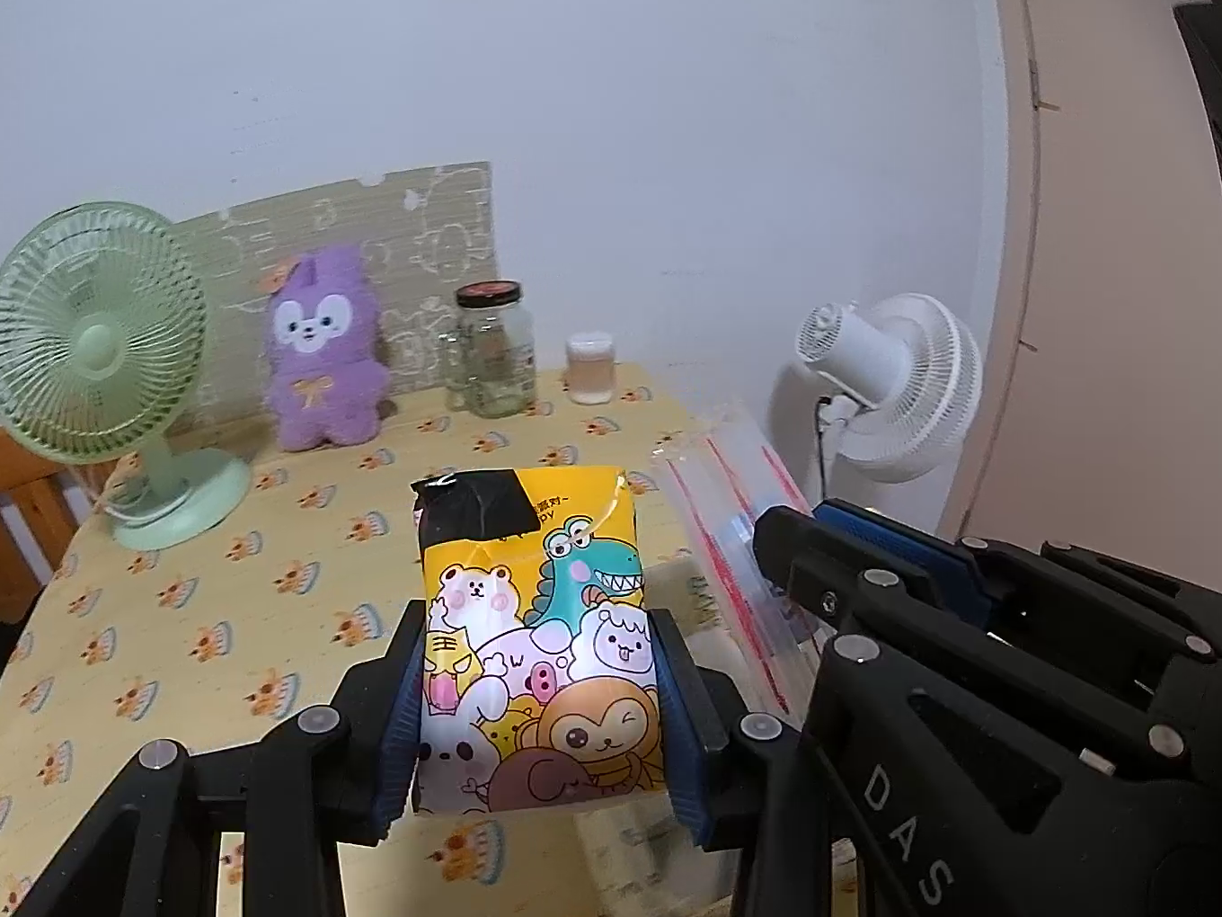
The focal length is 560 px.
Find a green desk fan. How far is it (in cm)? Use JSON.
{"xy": [96, 314], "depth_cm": 30.5}
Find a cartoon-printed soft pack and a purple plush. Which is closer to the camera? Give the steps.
Cartoon-printed soft pack: at (540, 687), depth: about 9.5 cm
Purple plush: at (326, 387), depth: about 55.0 cm
Comparison: 9.5 < 55.0
Closer: cartoon-printed soft pack
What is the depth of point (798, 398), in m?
0.86
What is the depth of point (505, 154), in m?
0.58
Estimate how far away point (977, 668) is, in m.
0.06
